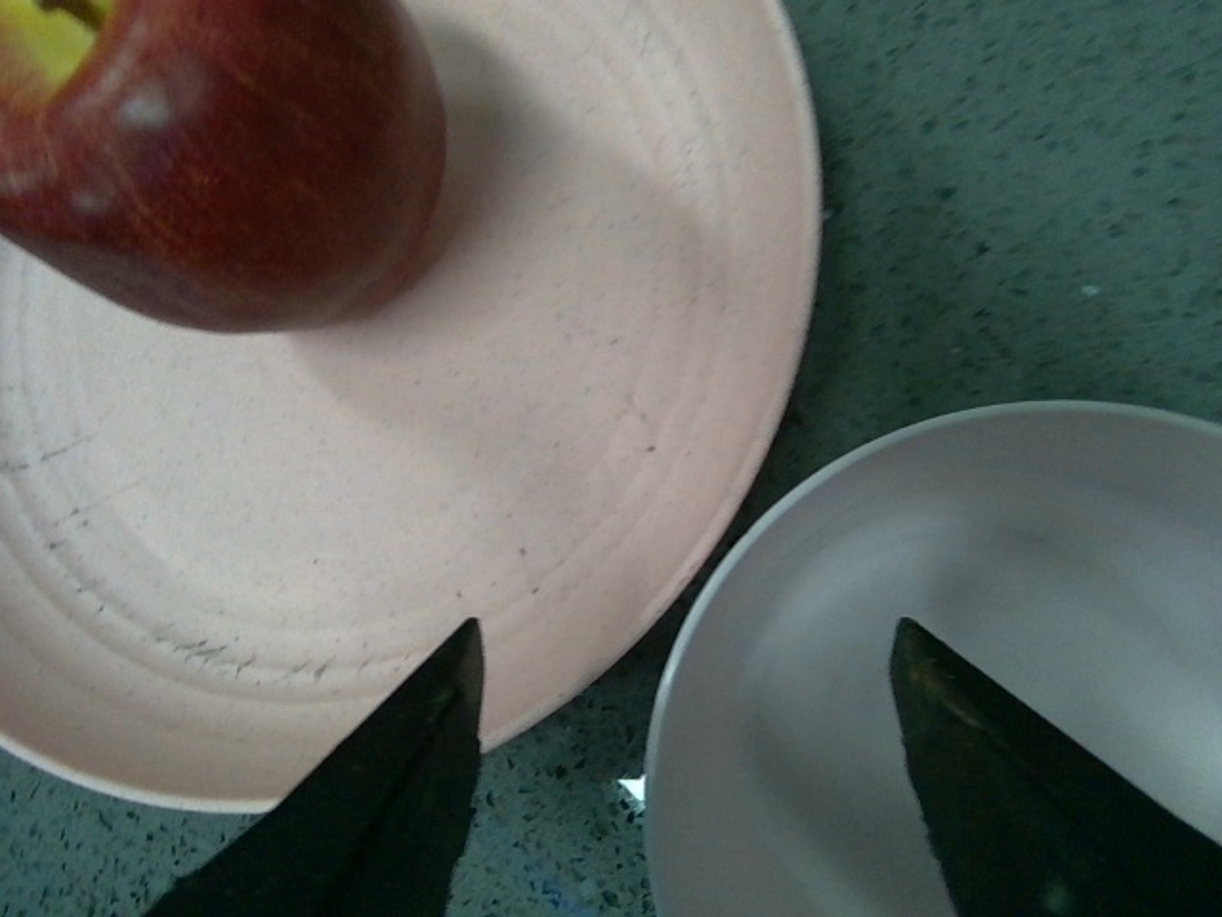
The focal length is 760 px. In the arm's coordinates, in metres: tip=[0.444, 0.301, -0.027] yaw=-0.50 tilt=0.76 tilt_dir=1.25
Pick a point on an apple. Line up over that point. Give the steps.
Apple: pixel (231, 155)
Where the gripper would land: (678, 638)
Offset right in the image ~ -0.063 m
Offset up in the image ~ 0.068 m
Image right, in the arm's axes = (cos(yaw), sin(yaw)) = (cos(-0.50), sin(-0.50)) = (0.878, -0.479)
Image up, in the arm's axes = (-sin(yaw), cos(yaw)) = (0.479, 0.878)
Move = offset right * image right + offset up * image up = -0.063 * (0.878, -0.479) + 0.068 * (0.479, 0.878) = (-0.023, 0.090) m
New position = tip + move = (0.444, 0.301) + (-0.023, 0.090) = (0.421, 0.391) m
Length of the move = sqrt((-0.023)**2 + 0.090**2) = 0.093 m
Already lined up (within 0.02 m)? 0.093 >= 0.02, so no
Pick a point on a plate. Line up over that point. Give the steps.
Plate: pixel (480, 440)
Where the gripper would land: (678, 638)
Offset right in the image ~ -0.047 m
Offset up in the image ~ 0.043 m
Image right, in the arm's axes = (cos(yaw), sin(yaw)) = (cos(-0.50), sin(-0.50)) = (0.878, -0.479)
Image up, in the arm's axes = (-sin(yaw), cos(yaw)) = (0.479, 0.878)
Move = offset right * image right + offset up * image up = -0.047 * (0.878, -0.479) + 0.043 * (0.479, 0.878) = (-0.021, 0.060) m
New position = tip + move = (0.444, 0.301) + (-0.021, 0.060) = (0.423, 0.361) m
Length of the move = sqrt((-0.021)**2 + 0.060**2) = 0.064 m
Already lined up (within 0.02 m)? 0.064 >= 0.02, so no
